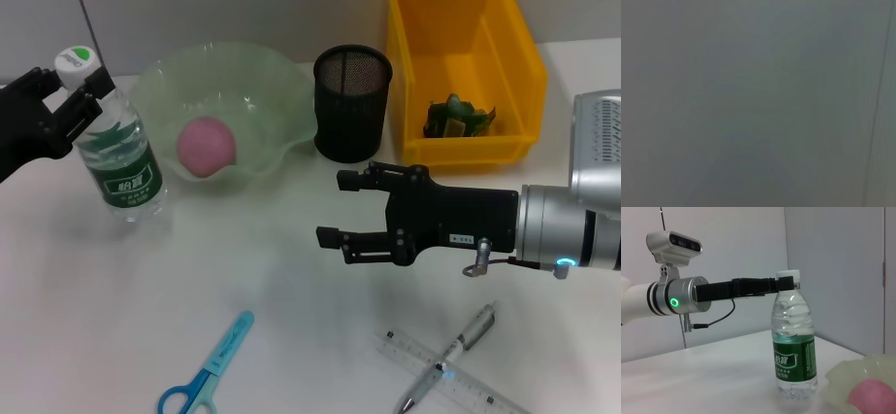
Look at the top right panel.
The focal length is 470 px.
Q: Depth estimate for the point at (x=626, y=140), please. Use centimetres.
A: 36.3 centimetres from the camera.
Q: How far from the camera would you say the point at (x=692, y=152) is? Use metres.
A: Estimated at 0.405 metres.
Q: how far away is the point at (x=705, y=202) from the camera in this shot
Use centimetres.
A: Approximately 41.9 centimetres.
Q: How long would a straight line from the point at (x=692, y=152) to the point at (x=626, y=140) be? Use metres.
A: I'd say 0.063 metres.
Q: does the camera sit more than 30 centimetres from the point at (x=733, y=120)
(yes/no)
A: Yes.
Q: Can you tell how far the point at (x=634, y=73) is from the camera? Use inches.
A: About 14.3 inches.
